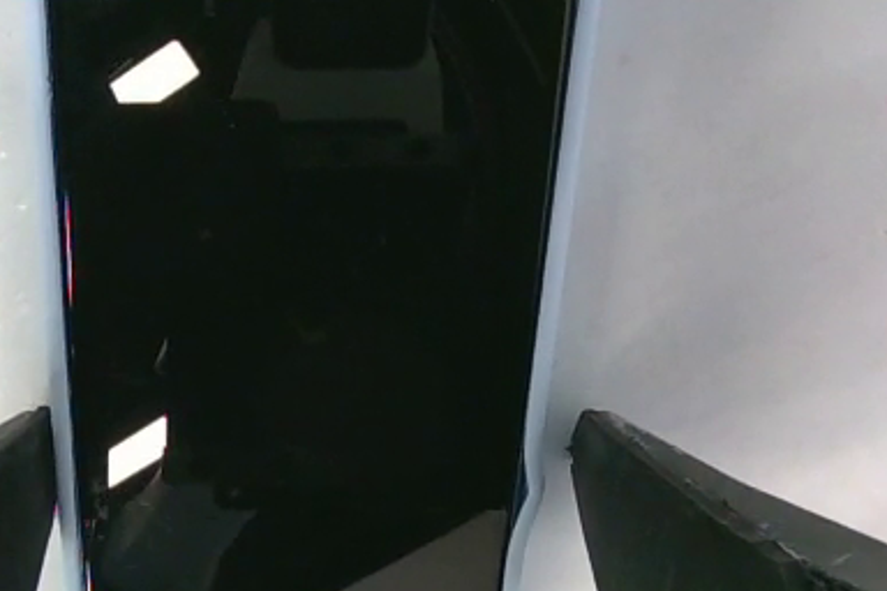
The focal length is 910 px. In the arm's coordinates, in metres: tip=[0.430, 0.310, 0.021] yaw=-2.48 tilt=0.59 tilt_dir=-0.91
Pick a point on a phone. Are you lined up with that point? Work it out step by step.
Phone: at (315, 68)
Going straight down, the gripper lands at: (315, 425)
Gap right in the picture ≈ 0.001 m
Gap up in the picture ≈ 0.057 m
Picture right, in the arm's axes = (cos(yaw), sin(yaw)) = (cos(-2.48), sin(-2.48)) = (-0.789, -0.614)
Picture up, in the arm's axes = (-sin(yaw), cos(yaw)) = (0.614, -0.789)
Move = gap right × picture right + gap up × picture up = 0.001 × (-0.789, -0.614) + 0.057 × (0.614, -0.789) = (0.034, -0.046) m
New position = tip + move = (0.430, 0.310) + (0.034, -0.046) = (0.464, 0.264) m
Distance to move = √(0.034² + (-0.046)²) = 0.057 m
Lined up (within 0.02 m)? 0.057 ≥ 0.02, so no
